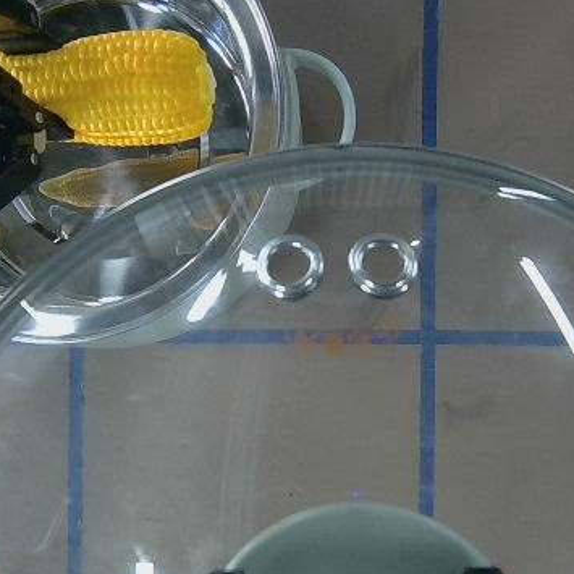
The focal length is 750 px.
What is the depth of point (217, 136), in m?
0.457
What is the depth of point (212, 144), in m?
0.459
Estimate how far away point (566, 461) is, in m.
0.491
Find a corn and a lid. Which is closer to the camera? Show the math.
Corn: pixel (126, 89), depth ≈ 33.9 cm
Lid: pixel (443, 337), depth ≈ 49.5 cm
Depths: 33.9 < 49.5
Answer: corn
